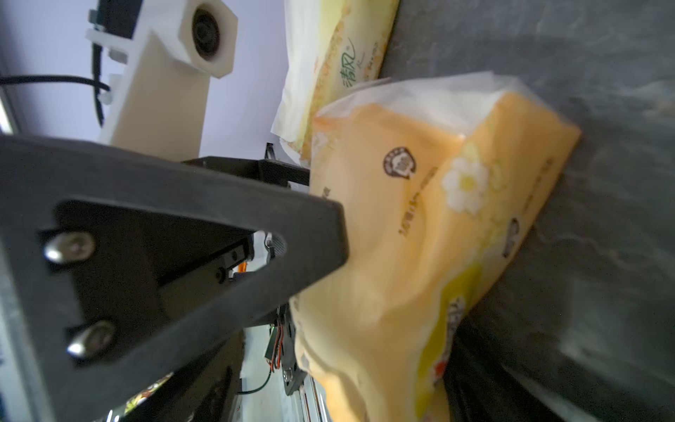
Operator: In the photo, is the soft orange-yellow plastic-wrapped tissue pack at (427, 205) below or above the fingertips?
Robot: above
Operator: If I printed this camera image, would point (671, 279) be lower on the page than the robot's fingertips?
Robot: no
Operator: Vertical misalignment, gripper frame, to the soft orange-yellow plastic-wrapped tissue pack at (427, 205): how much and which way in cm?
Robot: up 6.1
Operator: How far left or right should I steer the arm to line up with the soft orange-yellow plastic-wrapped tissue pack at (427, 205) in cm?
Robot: right 2.2
